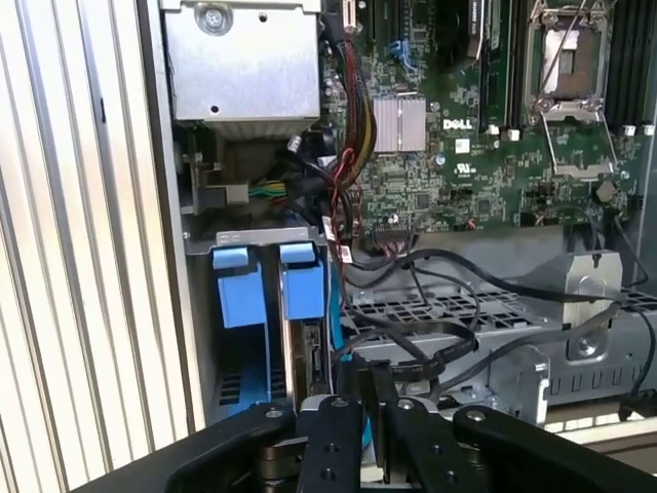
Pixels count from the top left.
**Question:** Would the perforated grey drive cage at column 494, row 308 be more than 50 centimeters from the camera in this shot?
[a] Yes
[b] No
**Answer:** b

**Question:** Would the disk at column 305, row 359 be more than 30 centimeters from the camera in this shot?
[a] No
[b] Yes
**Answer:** a

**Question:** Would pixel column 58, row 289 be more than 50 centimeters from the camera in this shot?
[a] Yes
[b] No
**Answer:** b

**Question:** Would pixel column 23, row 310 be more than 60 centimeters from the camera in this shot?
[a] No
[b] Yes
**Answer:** a

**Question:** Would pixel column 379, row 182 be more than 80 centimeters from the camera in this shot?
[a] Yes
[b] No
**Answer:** b

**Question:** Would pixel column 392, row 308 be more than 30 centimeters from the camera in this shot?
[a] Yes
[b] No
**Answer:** a

